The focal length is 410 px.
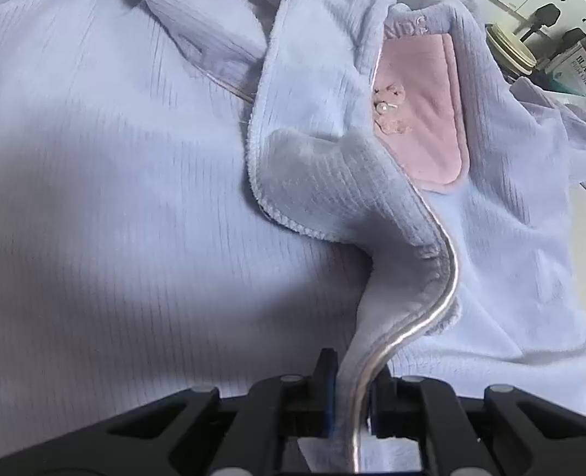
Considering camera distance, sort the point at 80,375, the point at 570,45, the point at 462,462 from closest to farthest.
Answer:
the point at 462,462
the point at 80,375
the point at 570,45

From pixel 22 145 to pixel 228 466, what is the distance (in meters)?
0.161

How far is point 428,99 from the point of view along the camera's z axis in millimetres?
248

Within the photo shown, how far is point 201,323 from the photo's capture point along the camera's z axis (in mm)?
152

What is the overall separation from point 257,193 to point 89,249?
7.5 centimetres

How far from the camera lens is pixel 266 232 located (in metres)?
0.177

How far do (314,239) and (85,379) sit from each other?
112 mm

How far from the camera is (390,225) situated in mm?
144

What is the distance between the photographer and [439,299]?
12.3cm

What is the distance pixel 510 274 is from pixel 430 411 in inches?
7.83

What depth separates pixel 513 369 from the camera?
198mm

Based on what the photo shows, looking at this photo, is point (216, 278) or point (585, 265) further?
point (585, 265)

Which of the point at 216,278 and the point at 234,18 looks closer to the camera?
the point at 216,278

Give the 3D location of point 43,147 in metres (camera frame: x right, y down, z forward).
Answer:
(-0.111, -0.041, 0.152)

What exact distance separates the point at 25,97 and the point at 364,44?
0.192 meters

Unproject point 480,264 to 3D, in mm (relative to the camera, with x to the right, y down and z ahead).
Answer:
(119, 16, 240)

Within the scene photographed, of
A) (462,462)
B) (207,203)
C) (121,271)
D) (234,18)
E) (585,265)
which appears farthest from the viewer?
(585,265)

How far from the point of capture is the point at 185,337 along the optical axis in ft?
0.483

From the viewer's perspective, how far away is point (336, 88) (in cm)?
21.3

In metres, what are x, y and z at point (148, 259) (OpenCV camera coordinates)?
(-0.058, 0.008, 0.154)

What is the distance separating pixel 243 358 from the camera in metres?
0.152

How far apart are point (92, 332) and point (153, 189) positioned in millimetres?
64

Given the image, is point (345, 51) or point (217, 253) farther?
point (345, 51)
